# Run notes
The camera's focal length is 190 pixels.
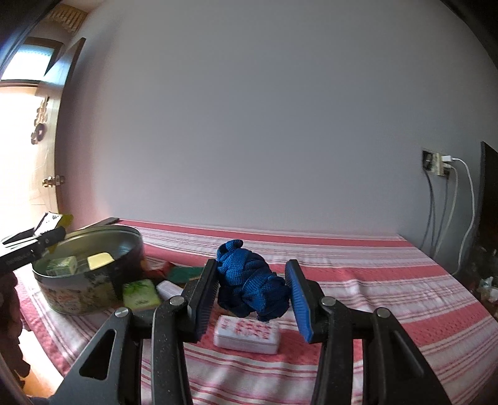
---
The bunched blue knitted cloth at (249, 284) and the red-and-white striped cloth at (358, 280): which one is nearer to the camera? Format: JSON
{"answer": "bunched blue knitted cloth"}
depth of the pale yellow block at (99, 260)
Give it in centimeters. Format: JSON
{"answer_cm": 26.9}
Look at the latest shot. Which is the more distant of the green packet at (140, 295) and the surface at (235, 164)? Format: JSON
{"answer": "surface at (235, 164)"}
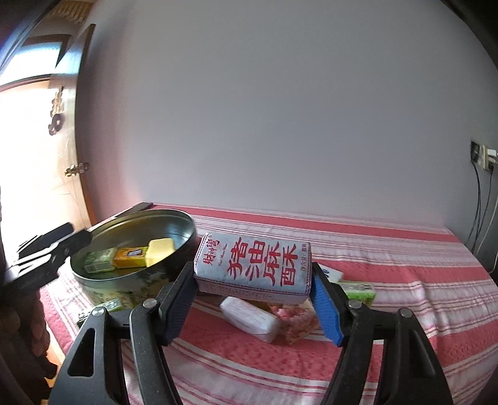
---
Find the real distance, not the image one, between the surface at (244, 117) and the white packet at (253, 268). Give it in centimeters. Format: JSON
{"answer_cm": 47.9}
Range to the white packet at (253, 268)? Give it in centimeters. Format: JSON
{"answer_cm": 9.9}
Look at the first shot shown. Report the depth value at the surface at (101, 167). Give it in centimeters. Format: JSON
{"answer_cm": 65.2}
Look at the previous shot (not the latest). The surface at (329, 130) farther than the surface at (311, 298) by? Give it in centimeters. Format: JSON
{"answer_cm": 40.4}
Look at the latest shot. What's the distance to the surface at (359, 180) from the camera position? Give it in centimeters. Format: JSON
{"answer_cm": 44.3}
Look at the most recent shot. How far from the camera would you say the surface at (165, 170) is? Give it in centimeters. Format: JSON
{"answer_cm": 62.8}
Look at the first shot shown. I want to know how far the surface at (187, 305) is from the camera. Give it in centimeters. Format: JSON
{"answer_cm": 7.2}
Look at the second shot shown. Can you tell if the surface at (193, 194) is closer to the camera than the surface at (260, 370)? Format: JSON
{"answer": false}
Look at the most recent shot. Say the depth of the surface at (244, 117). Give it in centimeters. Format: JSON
{"answer_cm": 47.8}
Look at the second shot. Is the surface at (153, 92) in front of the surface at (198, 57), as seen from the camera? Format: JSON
{"answer": false}
